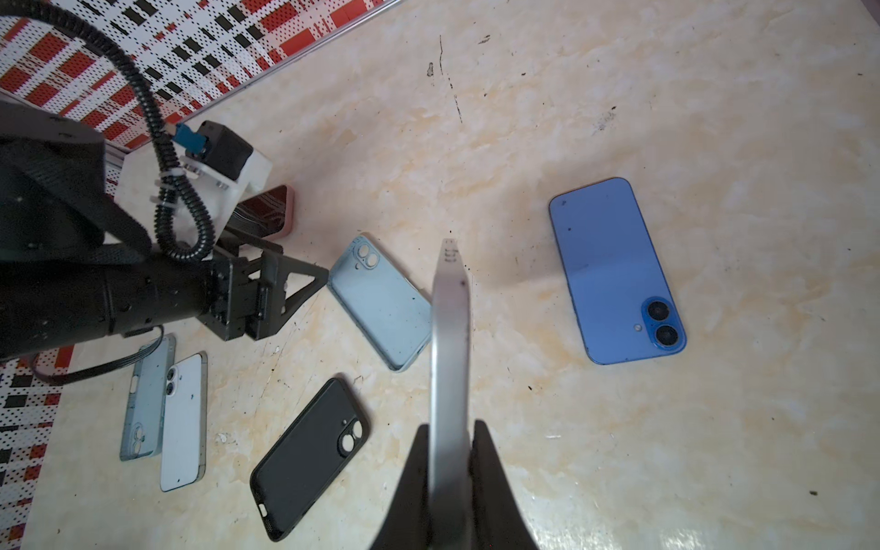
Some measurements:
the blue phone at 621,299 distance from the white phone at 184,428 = 523 millimeters
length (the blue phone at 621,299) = 144 millimeters
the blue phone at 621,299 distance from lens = 250 millimeters
